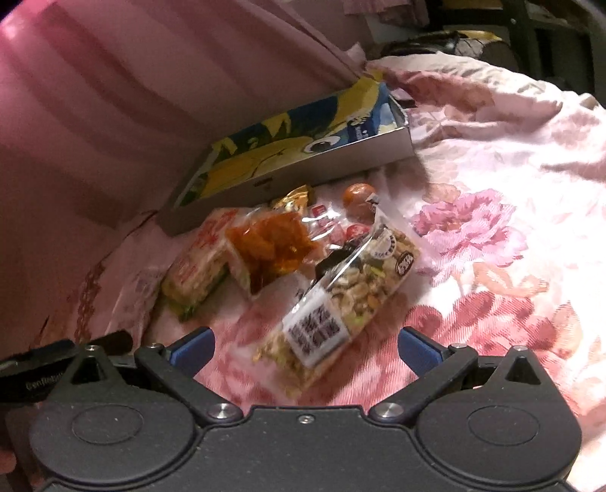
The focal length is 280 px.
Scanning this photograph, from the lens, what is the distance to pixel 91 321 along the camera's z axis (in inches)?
12.25

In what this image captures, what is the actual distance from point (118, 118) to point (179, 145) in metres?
0.149

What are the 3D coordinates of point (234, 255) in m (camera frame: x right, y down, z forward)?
(-0.051, -0.004, 0.198)

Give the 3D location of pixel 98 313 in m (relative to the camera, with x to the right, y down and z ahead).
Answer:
(-0.291, 0.073, 0.316)

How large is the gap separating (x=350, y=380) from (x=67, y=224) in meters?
0.625

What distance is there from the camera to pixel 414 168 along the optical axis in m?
0.284

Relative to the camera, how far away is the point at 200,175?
0.472 metres

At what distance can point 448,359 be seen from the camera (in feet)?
0.255

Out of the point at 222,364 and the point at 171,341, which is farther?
the point at 171,341

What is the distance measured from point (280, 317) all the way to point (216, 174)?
0.358 m

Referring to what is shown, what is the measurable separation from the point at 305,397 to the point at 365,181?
223 mm

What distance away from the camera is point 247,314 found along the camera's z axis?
8.95 inches

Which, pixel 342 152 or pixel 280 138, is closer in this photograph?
pixel 342 152

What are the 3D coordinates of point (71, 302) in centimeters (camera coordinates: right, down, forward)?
(-40.5, 7.1, 36.1)

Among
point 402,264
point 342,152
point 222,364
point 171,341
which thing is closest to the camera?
point 402,264

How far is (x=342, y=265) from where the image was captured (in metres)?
0.180

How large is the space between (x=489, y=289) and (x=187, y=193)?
1.455 feet

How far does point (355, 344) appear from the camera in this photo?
17.4 centimetres

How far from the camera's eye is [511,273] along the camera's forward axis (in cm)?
15.9

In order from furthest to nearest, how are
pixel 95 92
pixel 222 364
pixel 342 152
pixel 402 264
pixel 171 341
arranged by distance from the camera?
pixel 95 92
pixel 342 152
pixel 171 341
pixel 222 364
pixel 402 264

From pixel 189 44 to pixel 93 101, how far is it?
215 mm

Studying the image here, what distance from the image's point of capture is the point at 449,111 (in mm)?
304

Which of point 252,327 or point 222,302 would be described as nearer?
point 252,327
